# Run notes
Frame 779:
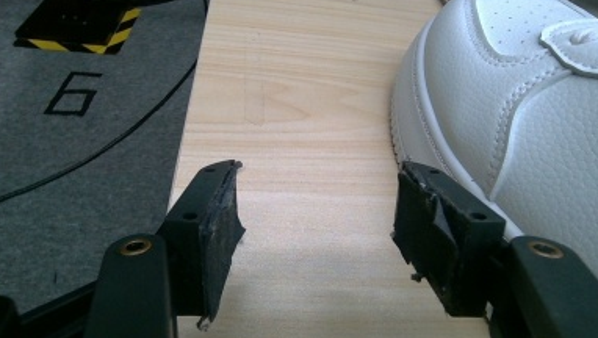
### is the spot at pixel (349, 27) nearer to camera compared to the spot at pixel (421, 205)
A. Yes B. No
B

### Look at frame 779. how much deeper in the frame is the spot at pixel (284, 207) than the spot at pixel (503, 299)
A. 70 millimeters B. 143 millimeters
A

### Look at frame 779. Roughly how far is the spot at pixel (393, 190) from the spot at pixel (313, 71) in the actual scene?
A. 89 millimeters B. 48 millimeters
A

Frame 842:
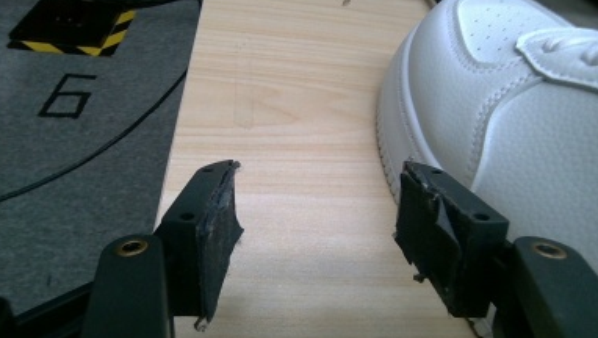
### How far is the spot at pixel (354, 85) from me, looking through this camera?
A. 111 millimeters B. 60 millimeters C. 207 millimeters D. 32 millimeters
C

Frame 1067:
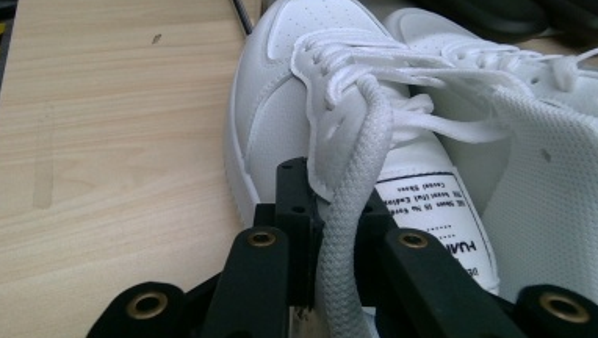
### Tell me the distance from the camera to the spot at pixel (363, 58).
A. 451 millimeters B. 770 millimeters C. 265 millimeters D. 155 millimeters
D

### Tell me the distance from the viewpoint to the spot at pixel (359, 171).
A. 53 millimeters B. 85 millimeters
B

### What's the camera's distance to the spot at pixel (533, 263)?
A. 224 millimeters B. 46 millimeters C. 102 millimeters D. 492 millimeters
C

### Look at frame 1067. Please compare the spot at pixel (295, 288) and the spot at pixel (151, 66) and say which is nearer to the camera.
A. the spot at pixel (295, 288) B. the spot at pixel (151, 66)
A

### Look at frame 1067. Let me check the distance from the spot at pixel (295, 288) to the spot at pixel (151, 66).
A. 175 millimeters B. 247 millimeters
B

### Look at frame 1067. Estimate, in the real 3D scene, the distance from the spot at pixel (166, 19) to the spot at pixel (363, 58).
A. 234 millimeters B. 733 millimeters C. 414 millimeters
A

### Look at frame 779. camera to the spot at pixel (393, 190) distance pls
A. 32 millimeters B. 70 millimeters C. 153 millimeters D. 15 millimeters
C

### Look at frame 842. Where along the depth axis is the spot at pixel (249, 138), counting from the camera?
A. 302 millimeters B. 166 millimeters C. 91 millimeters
B

